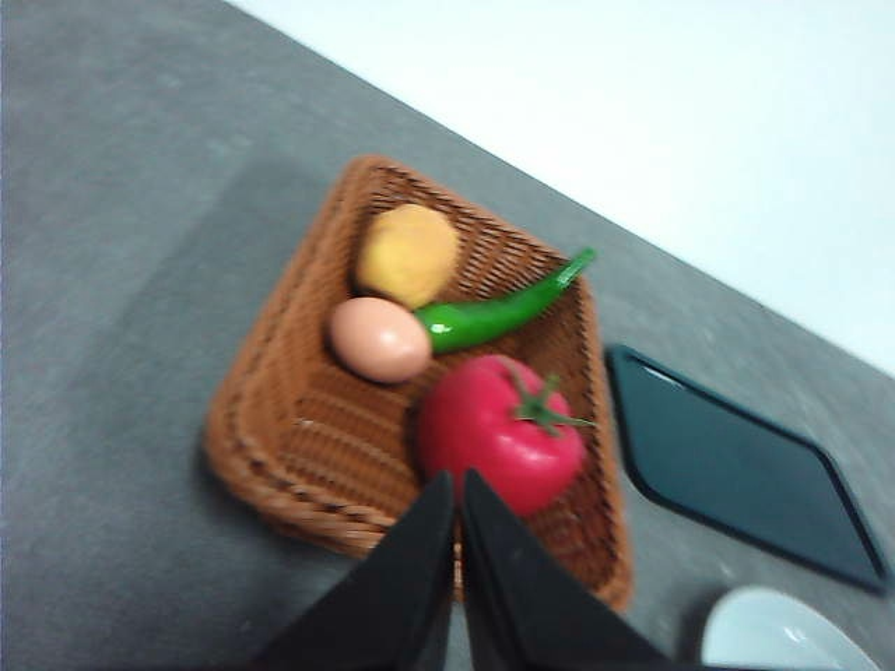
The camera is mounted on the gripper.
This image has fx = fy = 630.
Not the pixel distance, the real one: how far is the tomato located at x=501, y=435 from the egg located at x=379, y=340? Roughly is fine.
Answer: 90 millimeters
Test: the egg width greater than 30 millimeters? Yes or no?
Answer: yes
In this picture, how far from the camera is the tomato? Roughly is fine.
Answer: 288 millimeters
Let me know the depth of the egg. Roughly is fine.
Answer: 338 millimeters
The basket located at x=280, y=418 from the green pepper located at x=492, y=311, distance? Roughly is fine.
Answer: 170 millimeters
